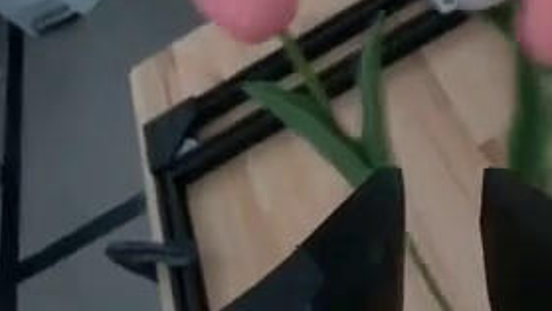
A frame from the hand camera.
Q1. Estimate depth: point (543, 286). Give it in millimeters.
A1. 75mm

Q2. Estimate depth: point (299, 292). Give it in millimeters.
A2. 66mm

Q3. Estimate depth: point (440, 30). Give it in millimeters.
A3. 540mm

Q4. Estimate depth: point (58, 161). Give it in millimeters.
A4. 2157mm

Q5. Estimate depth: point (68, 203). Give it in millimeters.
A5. 2040mm

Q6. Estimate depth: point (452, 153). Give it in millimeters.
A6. 488mm

